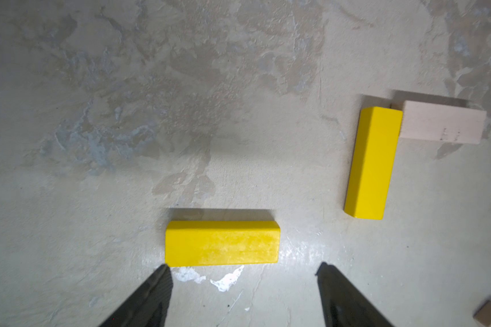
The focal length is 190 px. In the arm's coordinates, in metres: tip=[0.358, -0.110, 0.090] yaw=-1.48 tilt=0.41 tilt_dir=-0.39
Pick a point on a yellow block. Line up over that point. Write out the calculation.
Yellow block: at (379, 123)
Spot straight below the gripper: (236, 223)
Error right in the image ≈ 0.120 m
Error up in the image ≈ 0.076 m
Image right, in the arm's axes = (cos(yaw), sin(yaw)) = (cos(-1.48), sin(-1.48)) = (0.091, -0.996)
Image up, in the arm's axes = (-sin(yaw), cos(yaw)) = (0.996, 0.091)
Move = error right × image right + error up × image up = 0.120 × (0.091, -0.996) + 0.076 × (0.996, 0.091) = (0.087, -0.113) m
Target = tip + move = (0.358, -0.110) + (0.087, -0.113) = (0.445, -0.223) m
Distance to move = √(0.087² + (-0.113)²) = 0.143 m
Already lined up (within 0.02 m)? 0.143 ≥ 0.02, so no
